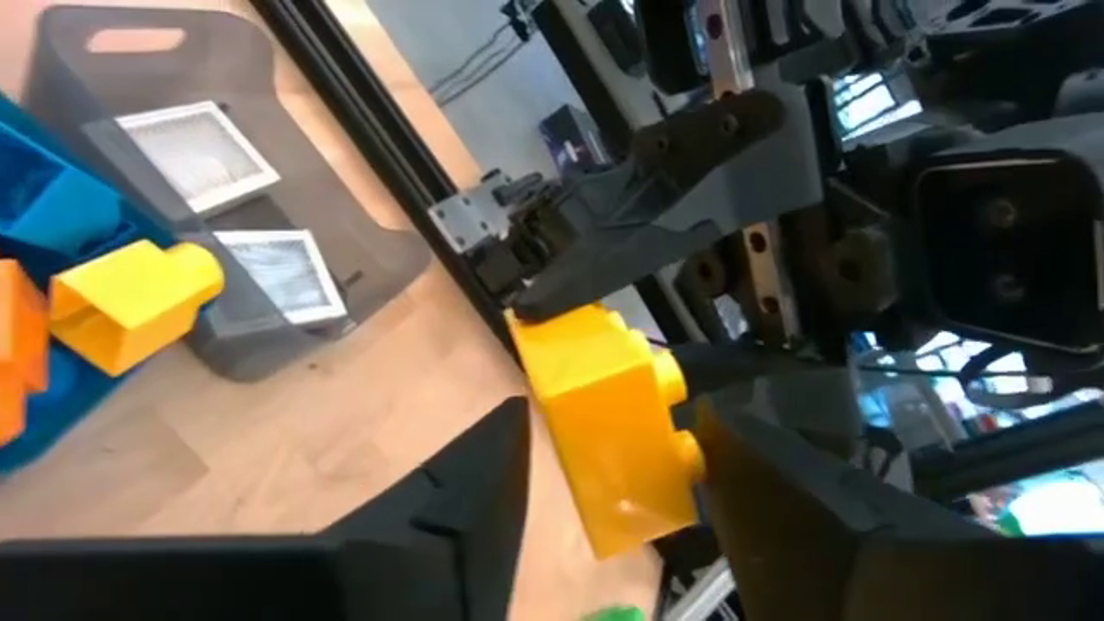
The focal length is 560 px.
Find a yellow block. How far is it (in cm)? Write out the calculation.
Pixel: (128, 299)
Edge pixels: (115, 250), (157, 350)
Apparent size = √((157 - 115)² + (350 - 250)²) = 108 px
Real size ≈ 4.2 cm
Depth = focal length × real size / apparent size = 560 × 4.2 / 108 = 21.8 cm
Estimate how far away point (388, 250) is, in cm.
39.4
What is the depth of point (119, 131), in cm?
25.8
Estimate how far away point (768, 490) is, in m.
0.075
